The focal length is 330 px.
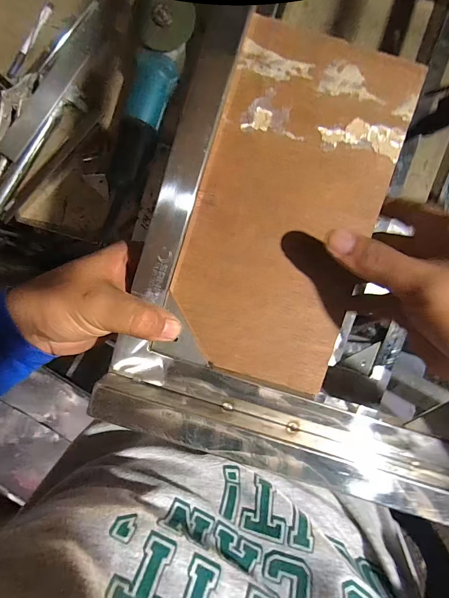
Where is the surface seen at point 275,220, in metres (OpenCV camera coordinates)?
(0.038, -0.058, 0.245)

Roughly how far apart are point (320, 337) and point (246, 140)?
0.153 meters

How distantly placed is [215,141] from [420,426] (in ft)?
0.874

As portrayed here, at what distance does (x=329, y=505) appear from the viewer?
0.760 feet

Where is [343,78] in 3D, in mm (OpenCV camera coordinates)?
(83, -154, 232)

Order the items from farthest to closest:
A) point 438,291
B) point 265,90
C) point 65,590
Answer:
point 265,90, point 438,291, point 65,590

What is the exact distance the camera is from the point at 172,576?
0.154 m

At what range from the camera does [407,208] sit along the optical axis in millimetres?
260

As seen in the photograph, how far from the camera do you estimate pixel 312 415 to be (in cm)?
25.5

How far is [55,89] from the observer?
55.0 cm

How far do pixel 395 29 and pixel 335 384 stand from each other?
1.880 feet

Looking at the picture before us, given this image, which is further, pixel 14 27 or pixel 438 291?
pixel 14 27

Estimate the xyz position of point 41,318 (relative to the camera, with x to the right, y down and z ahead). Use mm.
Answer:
(-127, 14, 231)

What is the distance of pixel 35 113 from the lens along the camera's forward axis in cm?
55.0

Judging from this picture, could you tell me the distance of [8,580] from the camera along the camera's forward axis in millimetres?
140

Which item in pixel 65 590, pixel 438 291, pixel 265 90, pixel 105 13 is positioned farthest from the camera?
pixel 105 13

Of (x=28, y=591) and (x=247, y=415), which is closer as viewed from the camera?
(x=28, y=591)

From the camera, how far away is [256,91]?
0.768 ft

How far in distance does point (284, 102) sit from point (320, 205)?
7.6 cm

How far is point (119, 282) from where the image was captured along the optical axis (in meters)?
0.254

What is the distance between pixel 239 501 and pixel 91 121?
0.605 metres

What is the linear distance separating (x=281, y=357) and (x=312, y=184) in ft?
0.427

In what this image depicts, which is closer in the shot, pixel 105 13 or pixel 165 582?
pixel 165 582
